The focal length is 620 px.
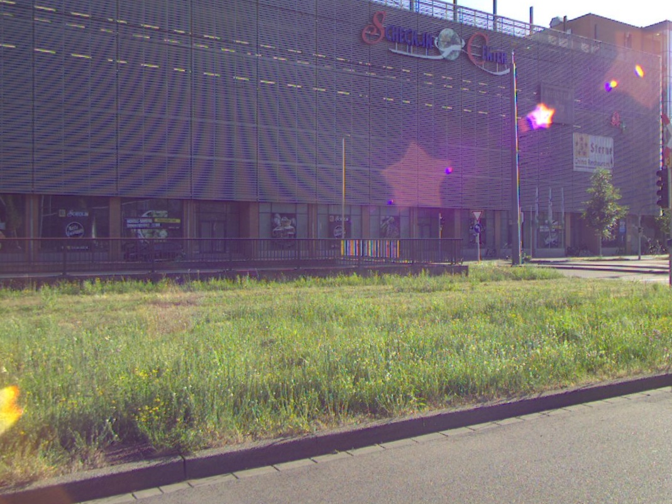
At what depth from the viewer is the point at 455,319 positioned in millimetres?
10114

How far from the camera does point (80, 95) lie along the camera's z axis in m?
42.0

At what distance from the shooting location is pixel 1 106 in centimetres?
3912

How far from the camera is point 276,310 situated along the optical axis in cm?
1065

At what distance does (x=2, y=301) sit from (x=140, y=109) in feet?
108

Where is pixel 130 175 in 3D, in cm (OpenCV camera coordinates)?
(-1464, -527, 4356)

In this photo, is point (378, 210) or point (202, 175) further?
point (378, 210)

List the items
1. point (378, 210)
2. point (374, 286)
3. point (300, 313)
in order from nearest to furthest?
1. point (300, 313)
2. point (374, 286)
3. point (378, 210)

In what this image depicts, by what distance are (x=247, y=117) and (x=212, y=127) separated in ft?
10.2

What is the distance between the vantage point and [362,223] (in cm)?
5468

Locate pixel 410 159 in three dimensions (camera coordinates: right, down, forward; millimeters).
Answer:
(6804, -8184, 56854)

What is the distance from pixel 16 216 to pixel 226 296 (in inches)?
1259

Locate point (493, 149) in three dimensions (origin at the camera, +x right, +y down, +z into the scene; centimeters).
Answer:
(1597, -1006, 6273)

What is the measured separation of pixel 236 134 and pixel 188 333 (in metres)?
40.4

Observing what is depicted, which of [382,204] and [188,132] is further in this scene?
[382,204]

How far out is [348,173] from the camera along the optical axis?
175 feet

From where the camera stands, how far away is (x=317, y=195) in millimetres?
51659

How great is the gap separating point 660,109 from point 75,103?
36505 mm

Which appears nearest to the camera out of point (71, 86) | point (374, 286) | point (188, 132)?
point (374, 286)

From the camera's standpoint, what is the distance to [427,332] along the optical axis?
857cm

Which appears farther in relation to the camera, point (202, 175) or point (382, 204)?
point (382, 204)

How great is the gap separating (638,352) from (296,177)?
44325mm

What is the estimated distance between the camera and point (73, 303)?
12.9 metres
